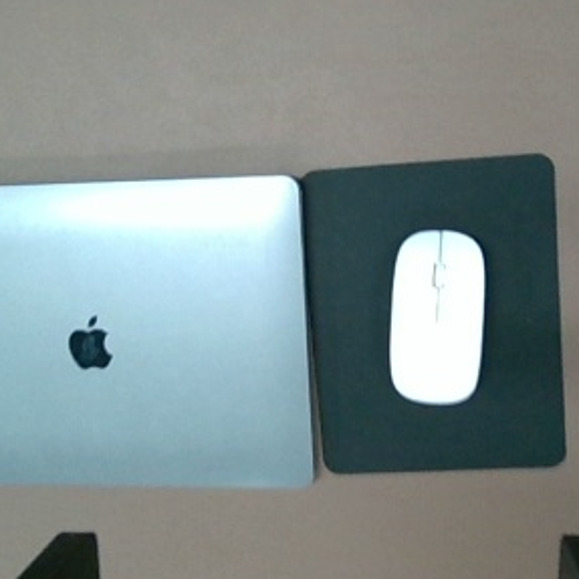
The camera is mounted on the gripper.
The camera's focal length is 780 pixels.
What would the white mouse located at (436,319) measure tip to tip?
11 centimetres
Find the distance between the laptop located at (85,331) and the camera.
53 centimetres
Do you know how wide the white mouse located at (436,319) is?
6 centimetres
